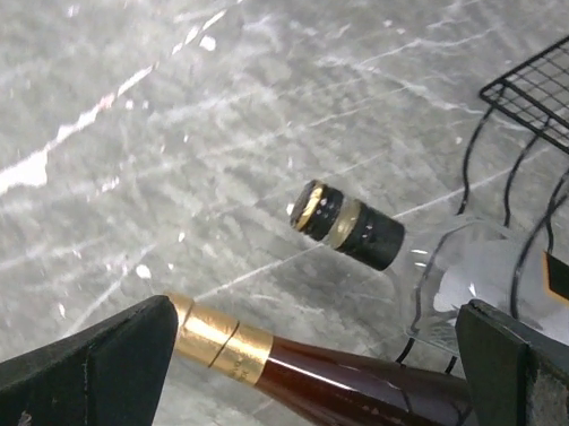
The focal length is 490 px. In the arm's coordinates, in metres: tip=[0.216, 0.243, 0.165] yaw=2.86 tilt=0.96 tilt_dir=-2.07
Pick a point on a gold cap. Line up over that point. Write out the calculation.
Gold cap: at (231, 346)
Where the gripper would land: (250, 293)
Error right in the image ≈ -0.016 m
Error up in the image ≈ -0.024 m
Image right, in the arm's axes = (cos(yaw), sin(yaw)) = (cos(2.86), sin(2.86)) = (-0.961, 0.278)
Image up, in the arm's axes = (-sin(yaw), cos(yaw)) = (-0.278, -0.961)
Move = error right · image right + error up · image up = -0.016 · (-0.961, 0.278) + (-0.024) · (-0.278, -0.961) = (0.022, 0.019) m
Goal = tip + move = (0.216, 0.243) + (0.022, 0.019) = (0.238, 0.262) m
Distance to move = √(0.022² + 0.019²) = 0.029 m
Already lined up (within 0.02 m)? 0.029 ≥ 0.02, so no
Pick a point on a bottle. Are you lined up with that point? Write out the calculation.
Bottle: at (390, 407)
Where the gripper would land: (250, 293)
Error right in the image ≈ 0.069 m
Error up in the image ≈ -0.059 m
Image right, in the arm's axes = (cos(yaw), sin(yaw)) = (cos(2.86), sin(2.86)) = (-0.961, 0.278)
Image up, in the arm's axes = (-sin(yaw), cos(yaw)) = (-0.278, -0.961)
Move = error right · image right + error up · image up = 0.069 · (-0.961, 0.278) + (-0.059) · (-0.278, -0.961) = (-0.050, 0.076) m
Goal = tip + move = (0.216, 0.243) + (-0.050, 0.076) = (0.166, 0.319) m
Distance to move = √((-0.050)² + 0.076²) = 0.091 m
Lined up (within 0.02 m)? 0.091 ≥ 0.02, so no
